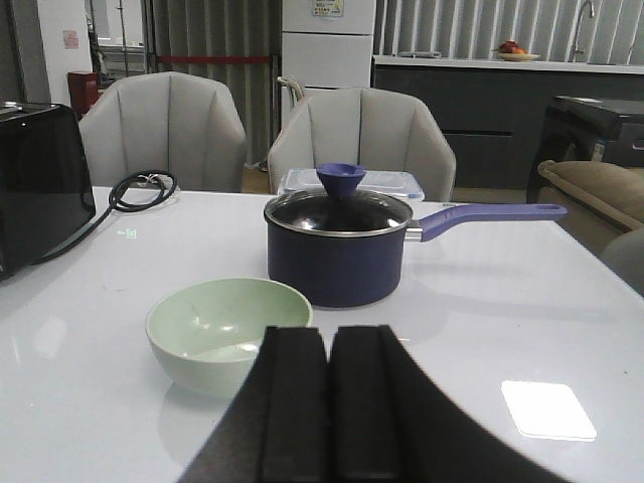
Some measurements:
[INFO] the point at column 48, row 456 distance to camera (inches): 13.5
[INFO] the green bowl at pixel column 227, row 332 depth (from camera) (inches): 19.3
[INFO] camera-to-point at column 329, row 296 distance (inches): 21.2
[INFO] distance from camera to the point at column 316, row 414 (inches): 3.3
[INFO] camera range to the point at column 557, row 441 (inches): 14.7
